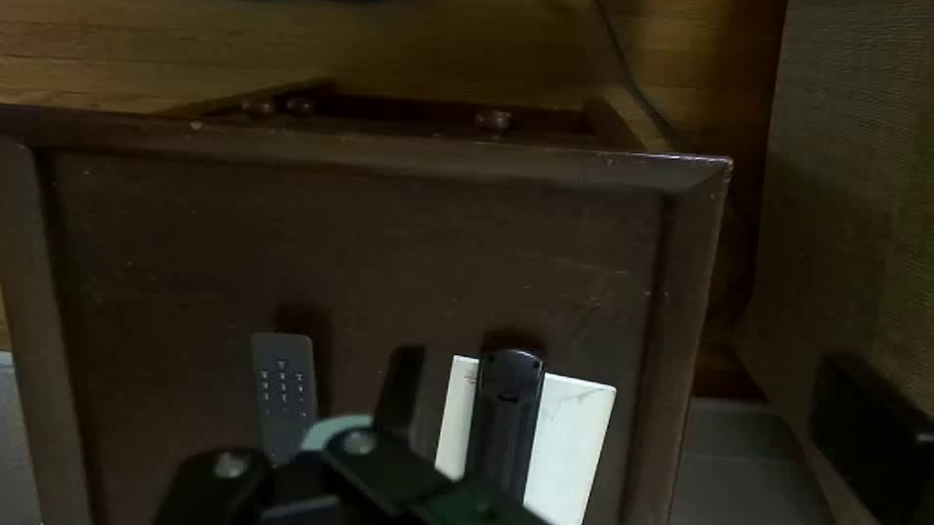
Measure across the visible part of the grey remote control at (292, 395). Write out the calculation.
Real size ≈ 4.6 cm
Edge pixels: (257, 399), (315, 393)
Size in the image = √((315 − 257)² + (399 − 393)²) = 58 px
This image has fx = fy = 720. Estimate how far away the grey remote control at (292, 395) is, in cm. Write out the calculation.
Distance = focal length × real size ÷ size in the image = 720 × 4.6 ÷ 58 = 57.1 cm
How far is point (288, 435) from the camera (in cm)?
55.2
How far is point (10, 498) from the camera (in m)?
1.52
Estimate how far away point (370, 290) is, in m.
0.53
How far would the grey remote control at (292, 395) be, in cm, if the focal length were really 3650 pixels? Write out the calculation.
Distance = focal length × real size ÷ size in the image = 3650 × 4.6 ÷ 58 = 289.5 cm
